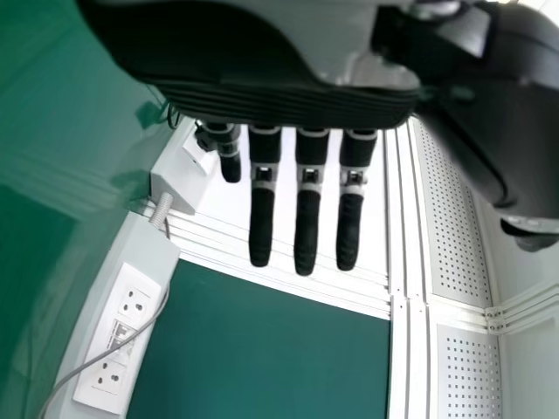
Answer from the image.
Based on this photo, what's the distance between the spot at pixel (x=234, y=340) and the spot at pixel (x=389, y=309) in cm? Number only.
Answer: 27
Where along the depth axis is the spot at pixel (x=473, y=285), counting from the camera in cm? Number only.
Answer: 66
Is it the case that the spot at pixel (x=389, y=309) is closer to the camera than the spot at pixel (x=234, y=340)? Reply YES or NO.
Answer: NO
